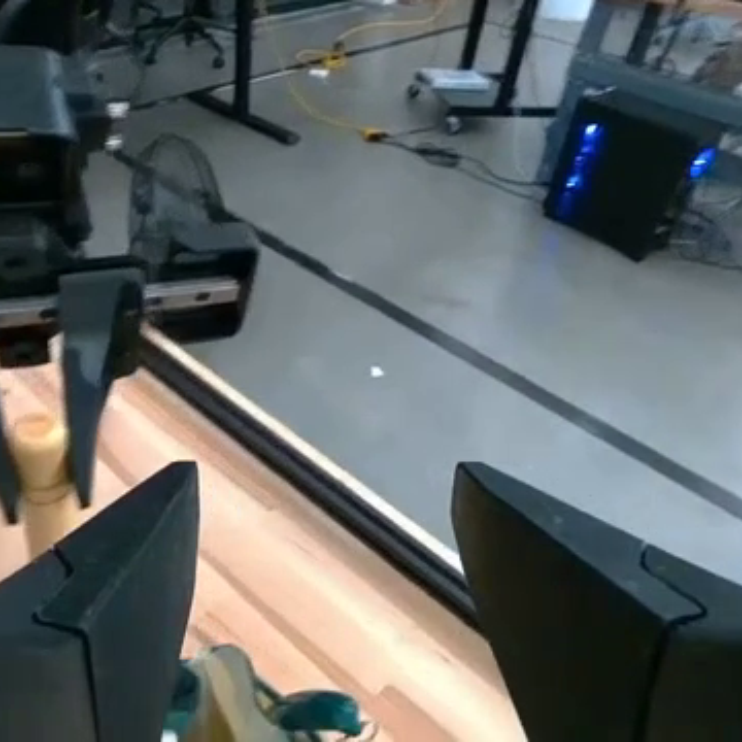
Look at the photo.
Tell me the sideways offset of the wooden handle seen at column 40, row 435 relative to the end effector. Left: 8.2 centimetres
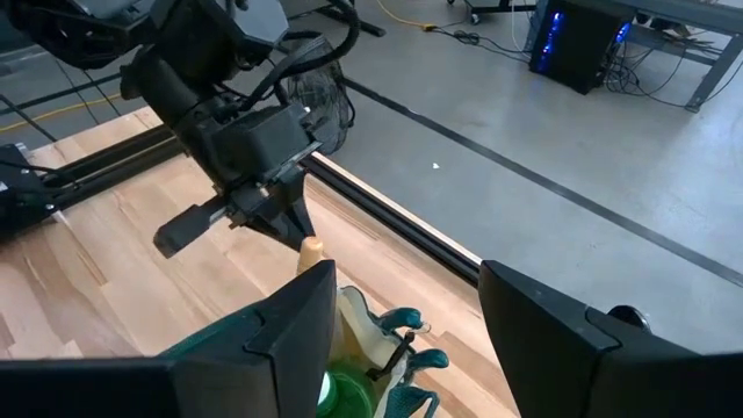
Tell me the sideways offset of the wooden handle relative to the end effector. Left: 7.1 centimetres
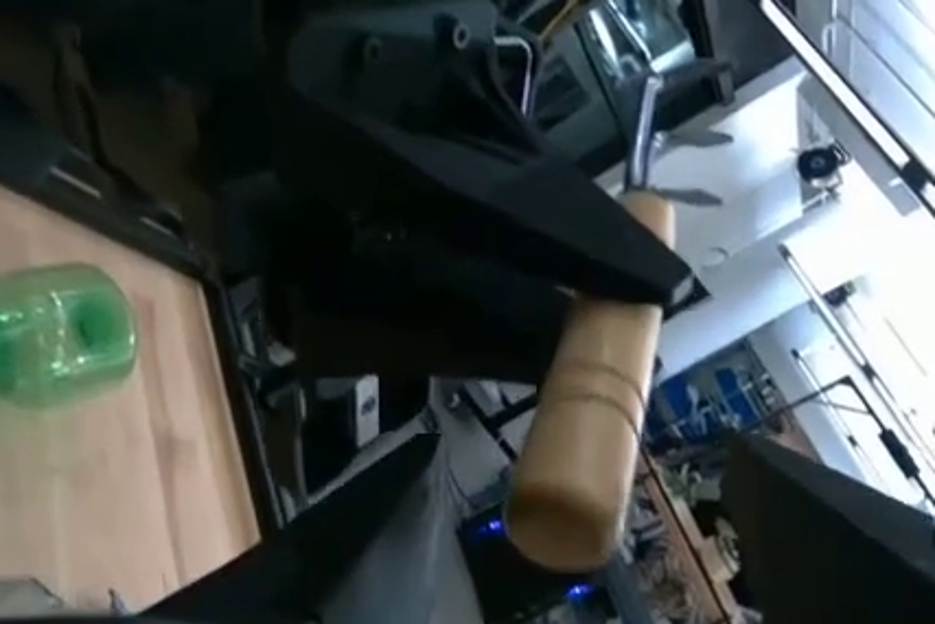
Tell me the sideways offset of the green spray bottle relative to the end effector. Left: 30.4 centimetres
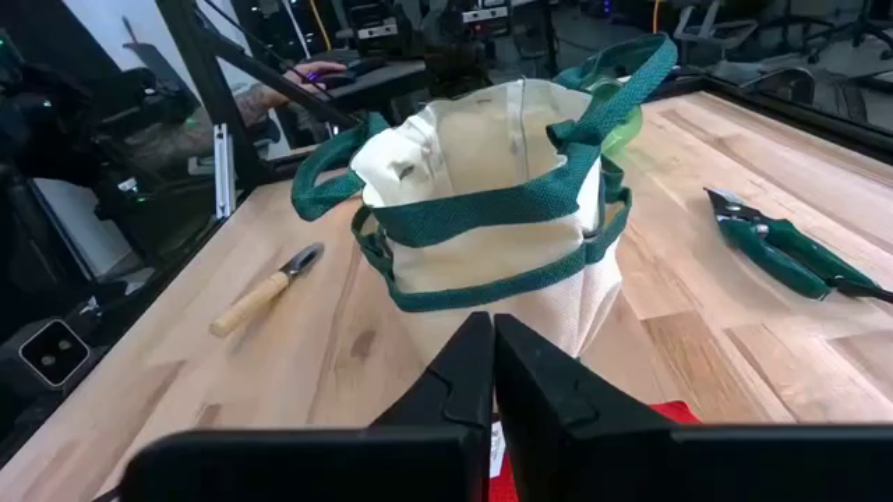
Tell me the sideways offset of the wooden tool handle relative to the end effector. Left: 18.3 centimetres
